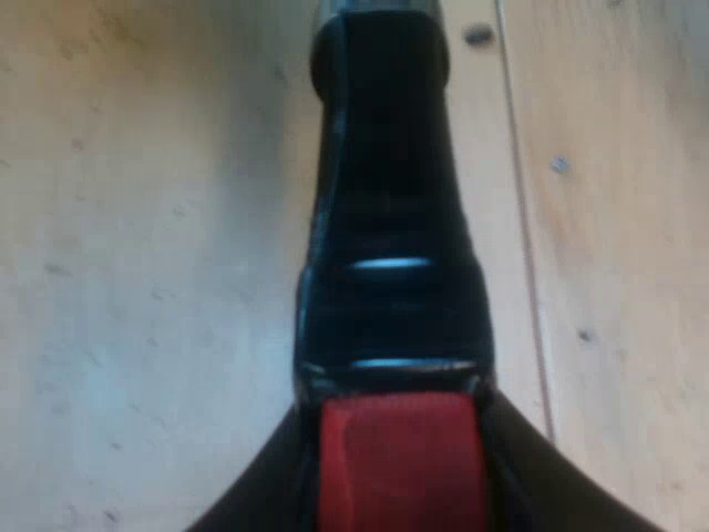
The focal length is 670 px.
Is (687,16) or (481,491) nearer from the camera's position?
(481,491)

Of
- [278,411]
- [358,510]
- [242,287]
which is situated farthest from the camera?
[242,287]

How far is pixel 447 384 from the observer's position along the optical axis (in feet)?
0.293

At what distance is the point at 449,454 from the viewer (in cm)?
8.5

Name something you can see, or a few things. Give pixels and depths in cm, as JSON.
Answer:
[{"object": "pale wooden tabletop", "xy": [144, 277], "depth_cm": 25.7}]

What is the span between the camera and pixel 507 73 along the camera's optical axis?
0.919 feet

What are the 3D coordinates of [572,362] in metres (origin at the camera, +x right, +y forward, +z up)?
(0.077, 0.249, -0.030)

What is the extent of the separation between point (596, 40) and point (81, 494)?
0.267 meters

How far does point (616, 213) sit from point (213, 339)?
16.3cm

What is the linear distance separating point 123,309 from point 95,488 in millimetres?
64

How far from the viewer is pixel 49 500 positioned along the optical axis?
0.771 feet

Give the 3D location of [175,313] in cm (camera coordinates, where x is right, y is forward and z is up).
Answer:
(-7.1, 25.3, -1.1)

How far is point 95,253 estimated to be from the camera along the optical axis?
0.259 m

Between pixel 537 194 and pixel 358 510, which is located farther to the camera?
pixel 537 194

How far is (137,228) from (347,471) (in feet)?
0.664

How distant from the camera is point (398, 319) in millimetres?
92

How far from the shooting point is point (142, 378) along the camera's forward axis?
247 millimetres

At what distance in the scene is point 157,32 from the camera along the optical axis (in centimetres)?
28.5
